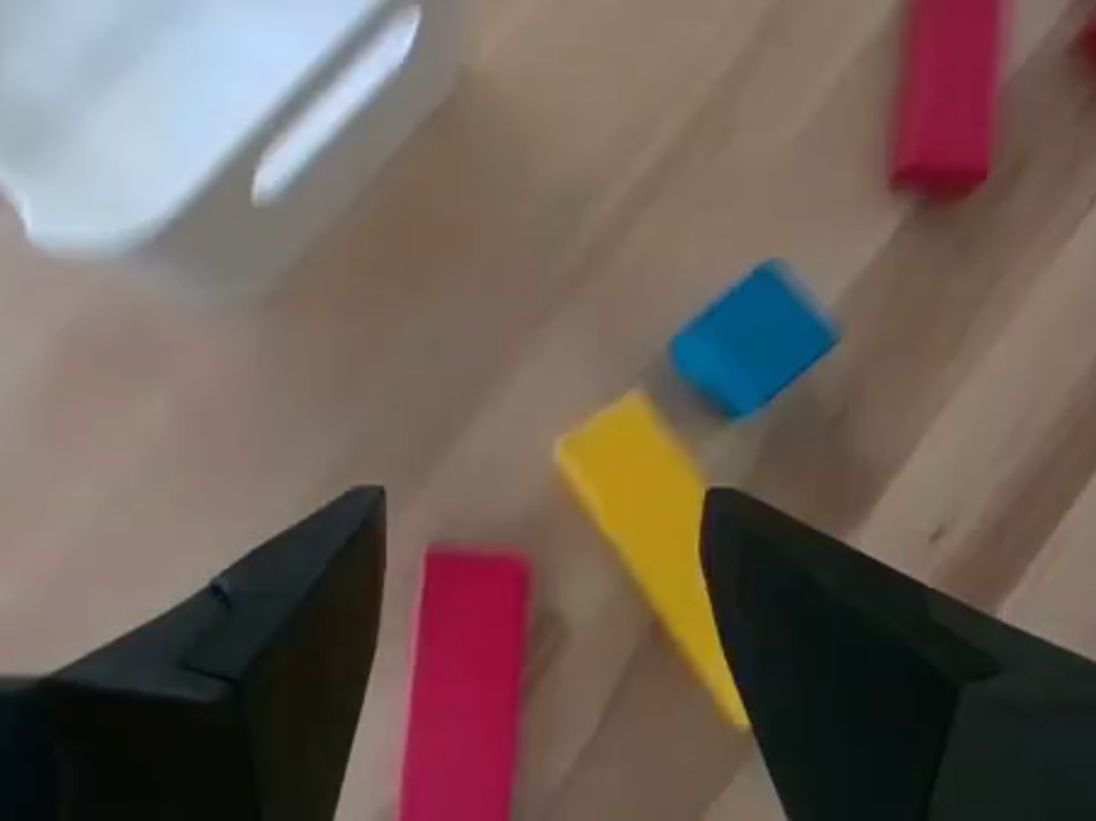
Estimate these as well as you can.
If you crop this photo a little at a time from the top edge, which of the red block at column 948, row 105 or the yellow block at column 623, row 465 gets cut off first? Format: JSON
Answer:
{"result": "the red block"}
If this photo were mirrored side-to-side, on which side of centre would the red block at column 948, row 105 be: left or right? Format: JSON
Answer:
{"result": "left"}
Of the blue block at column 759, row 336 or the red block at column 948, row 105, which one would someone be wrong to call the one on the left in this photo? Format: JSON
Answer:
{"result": "the red block"}
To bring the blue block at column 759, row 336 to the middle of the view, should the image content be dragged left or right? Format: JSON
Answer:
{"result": "left"}
